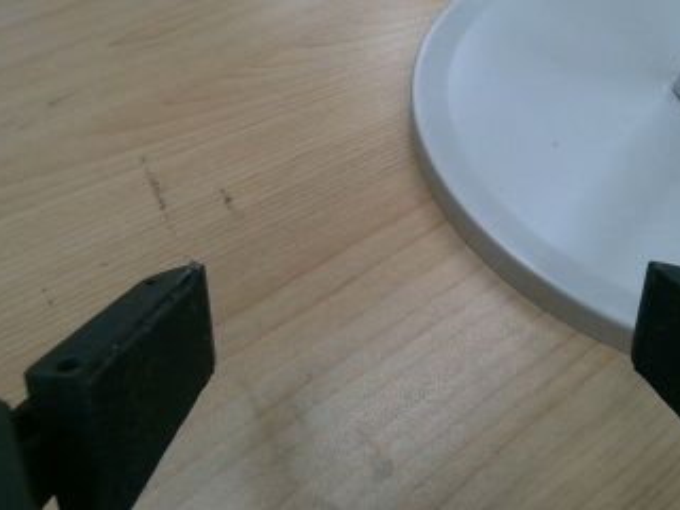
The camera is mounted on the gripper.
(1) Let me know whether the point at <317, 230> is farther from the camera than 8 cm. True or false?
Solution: true
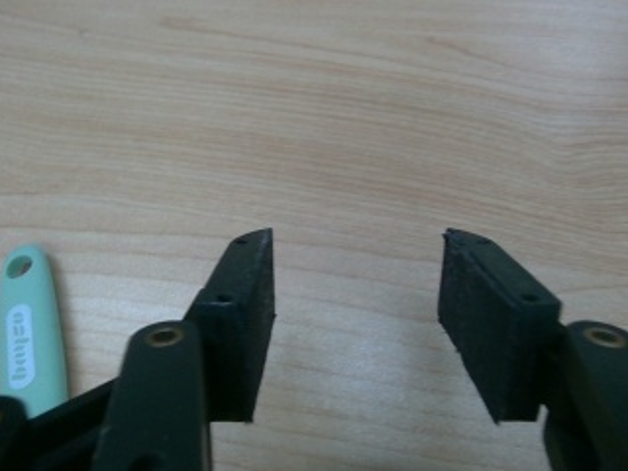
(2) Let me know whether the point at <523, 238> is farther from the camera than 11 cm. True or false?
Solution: true
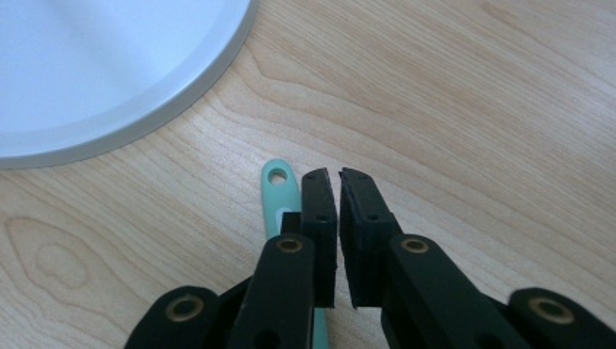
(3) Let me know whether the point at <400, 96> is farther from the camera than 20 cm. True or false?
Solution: false
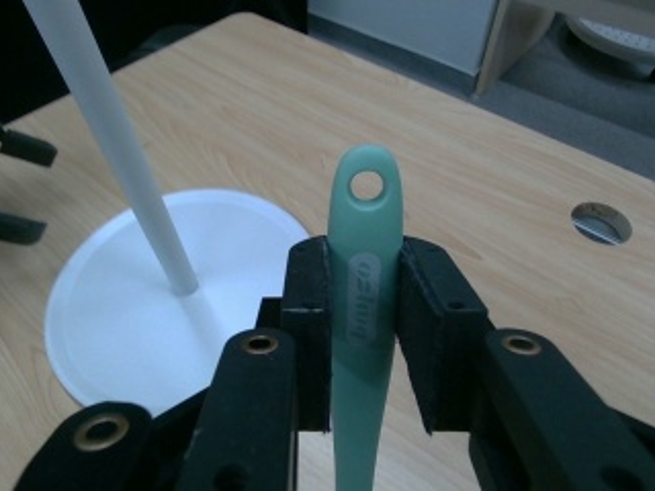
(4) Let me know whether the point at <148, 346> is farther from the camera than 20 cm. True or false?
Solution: true
